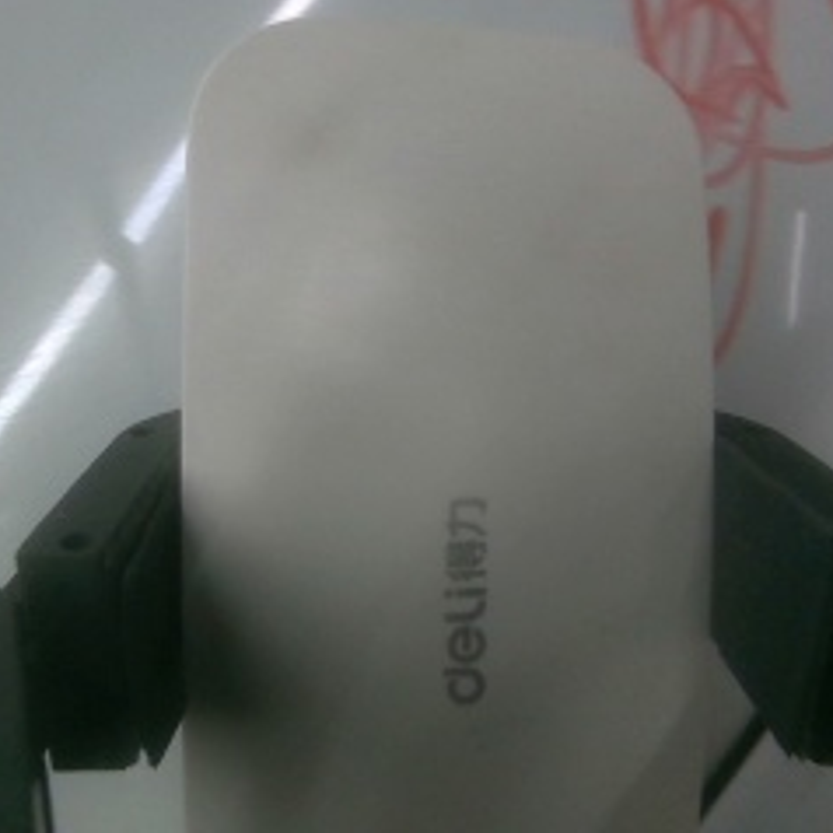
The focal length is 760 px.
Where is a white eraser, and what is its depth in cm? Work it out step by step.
Position in the image: (439, 428)
Edge pixels: (183, 426), (712, 426)
Size in pixels = 712 - 183 = 529 px
True size ≈ 6.1 cm
Depth = focal length · true size / size in pixels = 760 · 6.1 / 529 = 8.8 cm
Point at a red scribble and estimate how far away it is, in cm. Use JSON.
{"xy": [747, 113], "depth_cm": 11.7}
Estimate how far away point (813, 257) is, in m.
0.119
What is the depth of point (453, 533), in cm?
8.4
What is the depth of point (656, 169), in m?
0.088
